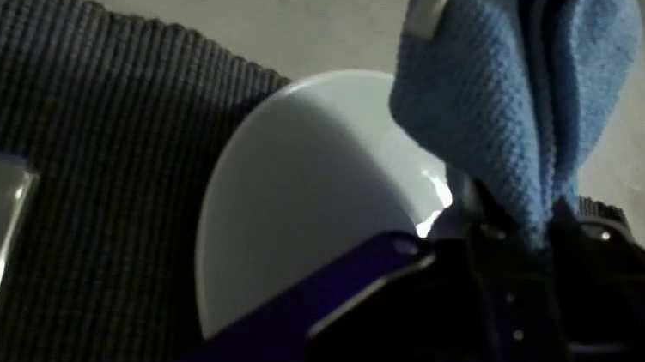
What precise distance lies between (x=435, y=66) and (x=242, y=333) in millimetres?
72

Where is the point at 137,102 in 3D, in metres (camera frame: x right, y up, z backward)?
(-0.051, 0.022, -0.183)

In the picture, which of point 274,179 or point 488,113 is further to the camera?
point 274,179

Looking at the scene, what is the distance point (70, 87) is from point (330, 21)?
0.316ft

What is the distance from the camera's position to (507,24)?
0.420 feet

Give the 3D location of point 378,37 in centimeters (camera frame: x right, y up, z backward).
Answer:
(2.2, 5.7, -24.4)

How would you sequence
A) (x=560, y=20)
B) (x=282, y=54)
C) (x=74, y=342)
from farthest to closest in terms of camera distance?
(x=282, y=54) → (x=74, y=342) → (x=560, y=20)

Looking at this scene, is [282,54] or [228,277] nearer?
[228,277]

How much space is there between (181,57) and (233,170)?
0.039m

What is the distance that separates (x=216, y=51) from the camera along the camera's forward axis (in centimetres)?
19.8

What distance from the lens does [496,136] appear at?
0.132 m

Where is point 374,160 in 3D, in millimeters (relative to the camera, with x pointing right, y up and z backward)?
(17, 7, -210)

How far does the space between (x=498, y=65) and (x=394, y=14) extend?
0.434ft

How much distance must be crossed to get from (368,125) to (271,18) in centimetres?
5.1

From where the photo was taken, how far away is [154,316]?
16.8cm

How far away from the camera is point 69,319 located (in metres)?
0.159

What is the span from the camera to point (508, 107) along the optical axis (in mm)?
130

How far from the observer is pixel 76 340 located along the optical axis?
15.9 centimetres

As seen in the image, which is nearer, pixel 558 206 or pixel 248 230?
pixel 558 206

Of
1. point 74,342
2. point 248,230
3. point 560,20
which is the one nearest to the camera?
point 560,20

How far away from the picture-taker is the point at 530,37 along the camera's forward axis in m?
0.133

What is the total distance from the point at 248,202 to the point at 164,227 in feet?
0.075

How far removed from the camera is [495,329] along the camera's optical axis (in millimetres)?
90
